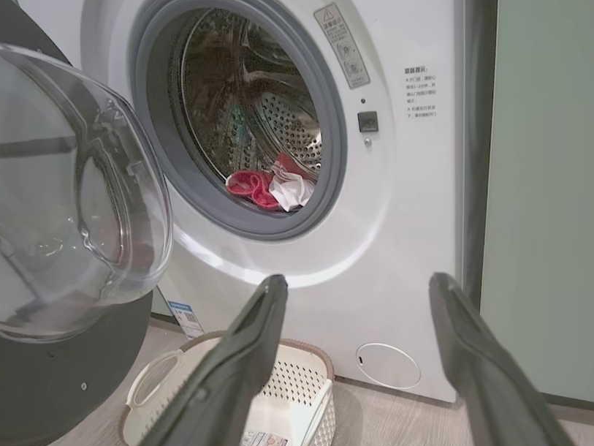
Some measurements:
Comparing the spot at pixel column 248, row 15 and the spot at pixel column 56, row 6, the smaller distance from the camera belongs to the spot at pixel column 248, row 15.
The depth of the grey warning sticker at pixel column 343, row 45 is 39.6 cm.
Comparing the spot at pixel column 538, row 6 with the spot at pixel column 379, row 14, the object at greater depth is the spot at pixel column 379, row 14.
Measured point to point, the spot at pixel column 56, row 6 and the grey warning sticker at pixel column 343, row 45 are 40.8 cm apart.
The segment joining the spot at pixel column 469, row 199 and the spot at pixel column 379, row 14 has a length of 21.3 cm.
Subtracting the depth of the spot at pixel column 531, row 214 from that of the spot at pixel column 112, row 74 gives 21.8 cm.
The camera sees the spot at pixel column 469, row 199 at a depth of 39.4 cm.
The estimated distance from the spot at pixel column 112, row 74 to the spot at pixel column 248, row 15 is 25.9 cm.
